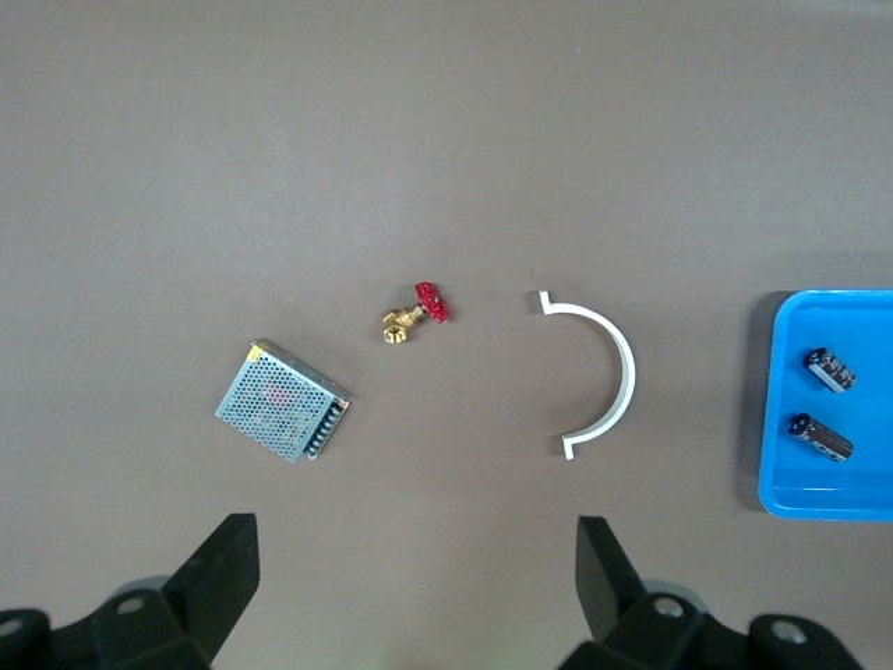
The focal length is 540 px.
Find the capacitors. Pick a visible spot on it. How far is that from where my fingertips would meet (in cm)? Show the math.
Where the fingertips would meet: pixel (417, 545), depth: about 16.4 cm
Capacitors: pixel (830, 369), depth: about 58.9 cm
Forward = object depth - fingertip depth = 58.9 - 16.4 = 42.5 cm
Right of the fingertips: about 42.8 cm
Down from the fingertips: about -3.1 cm
Distance = sqrt(forward^2 + right^2 + down^2) = sqrt(42.5^2 + 42.8^2 + (-3.1)^2) = 60.4 cm
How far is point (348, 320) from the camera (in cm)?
64.0
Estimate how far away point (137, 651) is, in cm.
8.8
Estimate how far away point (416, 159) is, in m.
0.608
